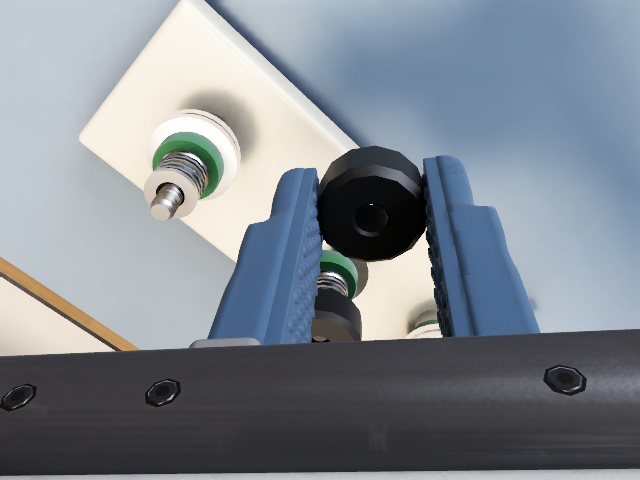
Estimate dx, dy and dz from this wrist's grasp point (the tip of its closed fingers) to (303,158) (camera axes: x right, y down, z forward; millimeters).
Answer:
(-22, -21, 76)

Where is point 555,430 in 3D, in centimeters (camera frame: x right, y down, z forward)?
(2.6, 2.1, 6.2)

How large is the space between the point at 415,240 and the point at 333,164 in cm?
3.0

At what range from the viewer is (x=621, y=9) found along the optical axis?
8.51 inches

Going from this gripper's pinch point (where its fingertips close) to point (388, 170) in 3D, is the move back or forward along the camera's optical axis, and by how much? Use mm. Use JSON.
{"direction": "back", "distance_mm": 20}

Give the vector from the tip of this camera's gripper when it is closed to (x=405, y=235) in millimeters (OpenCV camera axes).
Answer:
(8, 12, -12)

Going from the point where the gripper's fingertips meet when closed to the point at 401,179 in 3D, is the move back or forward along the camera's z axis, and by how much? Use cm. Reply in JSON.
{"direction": "back", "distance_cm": 2.0}

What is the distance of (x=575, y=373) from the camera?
0.068 metres

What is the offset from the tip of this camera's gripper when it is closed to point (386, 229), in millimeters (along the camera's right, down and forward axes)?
(3, 11, -12)

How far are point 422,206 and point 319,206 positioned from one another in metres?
0.027

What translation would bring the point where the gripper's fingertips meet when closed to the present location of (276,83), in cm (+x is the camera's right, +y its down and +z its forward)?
(-3.2, -4.8, 6.1)

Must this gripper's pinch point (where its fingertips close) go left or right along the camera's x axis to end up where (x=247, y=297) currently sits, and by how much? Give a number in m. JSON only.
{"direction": "left", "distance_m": 0.029}

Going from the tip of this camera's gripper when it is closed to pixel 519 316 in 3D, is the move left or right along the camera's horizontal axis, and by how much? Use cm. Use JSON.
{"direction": "right", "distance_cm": 1.9}

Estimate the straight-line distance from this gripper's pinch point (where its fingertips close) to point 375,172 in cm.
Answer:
2.1

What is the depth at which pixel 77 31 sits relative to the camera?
238mm

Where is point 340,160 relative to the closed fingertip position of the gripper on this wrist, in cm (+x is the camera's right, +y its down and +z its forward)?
(-0.9, -0.8, -1.0)

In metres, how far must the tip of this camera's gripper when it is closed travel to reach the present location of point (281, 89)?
0.083

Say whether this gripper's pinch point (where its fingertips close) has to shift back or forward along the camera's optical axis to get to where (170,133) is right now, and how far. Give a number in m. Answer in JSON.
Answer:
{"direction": "forward", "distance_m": 0.043}

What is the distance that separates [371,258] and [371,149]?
2.9cm

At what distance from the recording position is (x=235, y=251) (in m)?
0.267
